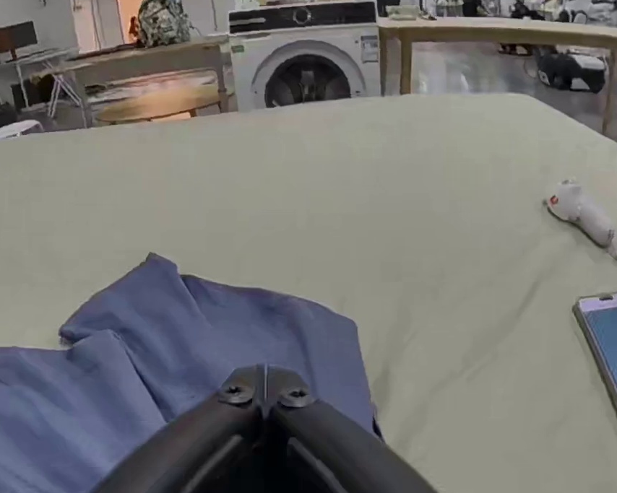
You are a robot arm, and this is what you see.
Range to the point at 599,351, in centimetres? 30.3 centimetres.
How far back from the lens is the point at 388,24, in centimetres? 146.6 centimetres.
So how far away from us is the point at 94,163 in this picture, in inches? 32.0 inches.
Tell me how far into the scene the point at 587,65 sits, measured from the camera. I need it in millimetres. 3274 millimetres.
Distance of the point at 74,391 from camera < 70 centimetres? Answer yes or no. Yes.
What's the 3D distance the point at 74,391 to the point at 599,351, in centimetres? 46.2 centimetres.
